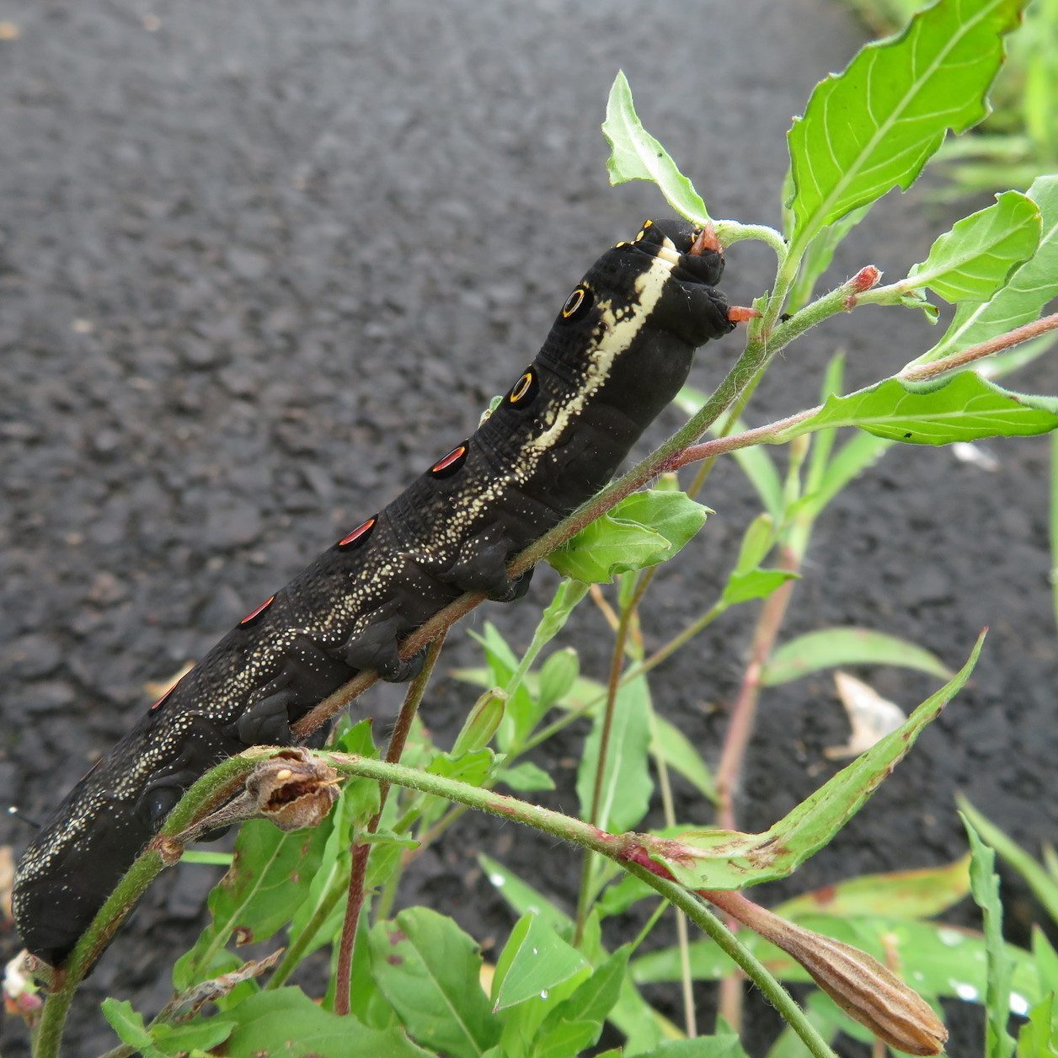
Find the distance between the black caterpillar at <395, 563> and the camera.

Maybe 8.2 centimetres.

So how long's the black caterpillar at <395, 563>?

close to 6.9 centimetres

